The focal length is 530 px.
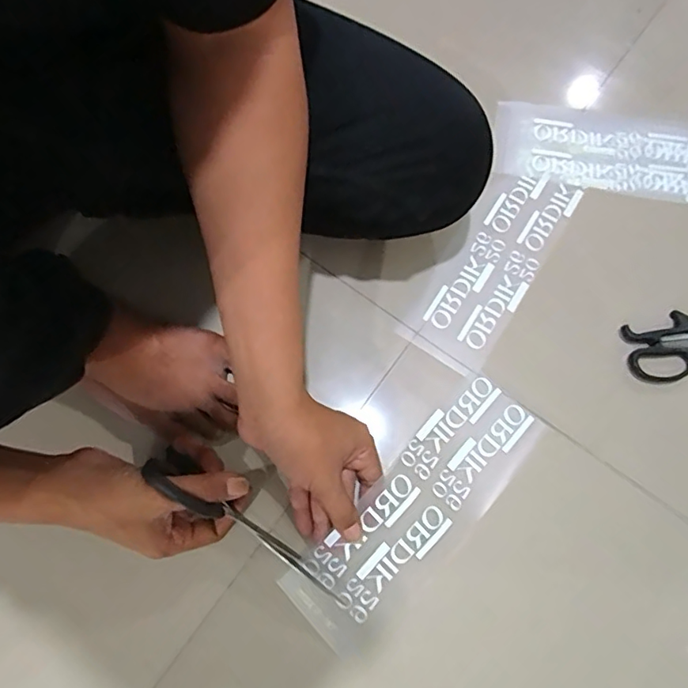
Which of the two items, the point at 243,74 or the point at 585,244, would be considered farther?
the point at 585,244

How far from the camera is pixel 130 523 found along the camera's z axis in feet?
1.309

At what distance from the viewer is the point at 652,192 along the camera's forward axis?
1.866 ft

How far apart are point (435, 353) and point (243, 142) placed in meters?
0.277

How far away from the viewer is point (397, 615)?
46.7cm

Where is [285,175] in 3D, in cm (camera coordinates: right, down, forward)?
(-4.0, -11.3, 35.9)

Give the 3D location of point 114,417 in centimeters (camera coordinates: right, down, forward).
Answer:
(-21.7, 6.9, 50.3)

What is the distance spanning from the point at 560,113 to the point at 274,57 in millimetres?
409

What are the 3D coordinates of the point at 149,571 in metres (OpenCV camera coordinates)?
(-0.175, 0.204, 0.478)

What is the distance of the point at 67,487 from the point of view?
391mm

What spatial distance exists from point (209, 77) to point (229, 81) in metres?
0.015

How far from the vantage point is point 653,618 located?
1.484 ft

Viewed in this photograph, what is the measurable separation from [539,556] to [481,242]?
0.311 metres

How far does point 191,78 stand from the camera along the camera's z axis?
1.132 feet

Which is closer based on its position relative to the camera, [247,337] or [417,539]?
[247,337]

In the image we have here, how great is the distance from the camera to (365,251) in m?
0.559

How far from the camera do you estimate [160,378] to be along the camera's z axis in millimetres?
480

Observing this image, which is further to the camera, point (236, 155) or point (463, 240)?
point (463, 240)

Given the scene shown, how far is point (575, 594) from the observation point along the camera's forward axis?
471mm

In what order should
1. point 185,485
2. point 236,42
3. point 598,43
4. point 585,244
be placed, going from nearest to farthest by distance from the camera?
point 236,42 → point 185,485 → point 585,244 → point 598,43

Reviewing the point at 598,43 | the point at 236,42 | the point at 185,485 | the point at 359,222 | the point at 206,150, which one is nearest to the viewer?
the point at 236,42

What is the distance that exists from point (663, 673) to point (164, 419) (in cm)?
47.8

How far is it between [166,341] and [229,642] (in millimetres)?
270
